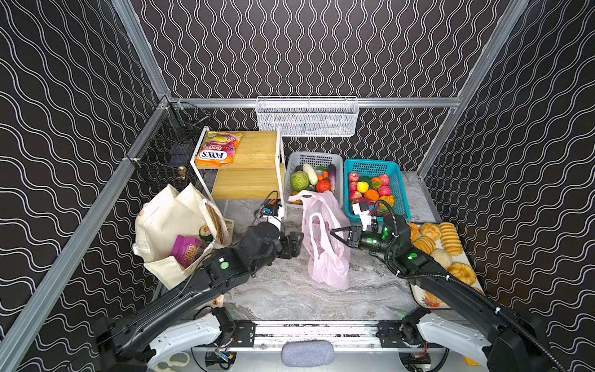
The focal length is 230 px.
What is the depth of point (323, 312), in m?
0.806
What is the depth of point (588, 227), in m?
0.519
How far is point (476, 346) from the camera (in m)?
0.486
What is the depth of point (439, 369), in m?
0.693
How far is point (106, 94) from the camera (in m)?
0.655
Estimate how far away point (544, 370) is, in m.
0.413
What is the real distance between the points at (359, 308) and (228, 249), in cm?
55.0
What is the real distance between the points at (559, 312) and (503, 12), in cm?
88.9
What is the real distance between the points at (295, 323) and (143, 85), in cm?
99.1
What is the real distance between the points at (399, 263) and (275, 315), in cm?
46.2
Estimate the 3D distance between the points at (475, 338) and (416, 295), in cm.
33.0
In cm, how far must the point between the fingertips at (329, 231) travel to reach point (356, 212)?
10.2
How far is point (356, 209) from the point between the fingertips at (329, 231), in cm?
11.0
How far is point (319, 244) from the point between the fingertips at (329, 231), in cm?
12.2
